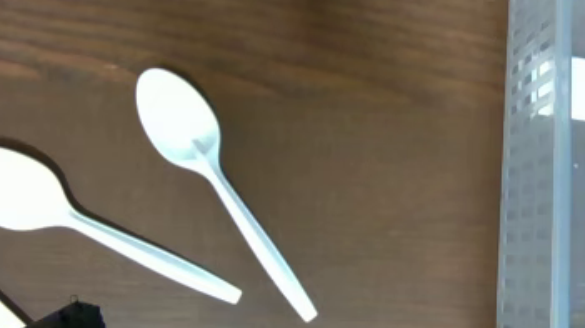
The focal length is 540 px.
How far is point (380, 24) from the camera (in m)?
0.359
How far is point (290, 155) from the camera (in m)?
0.328
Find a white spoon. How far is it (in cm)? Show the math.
Position in the image: (177, 117)
Edges: (146, 72), (310, 319)
Size in the image = √((310 - 146)² + (319 - 72)²) = 296 px
Real size ≈ 17.2 cm
Distance = focal length × real size / size in the image = 540 × 17.2 / 296 = 31.4 cm
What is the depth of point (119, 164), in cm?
30.8
